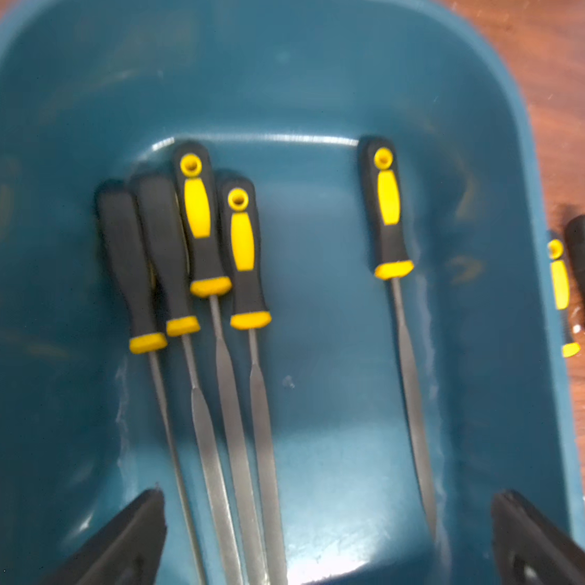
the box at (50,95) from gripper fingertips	13.5 centimetres.
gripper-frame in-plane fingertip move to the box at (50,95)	Left by 8.1 centimetres / up by 9.1 centimetres.
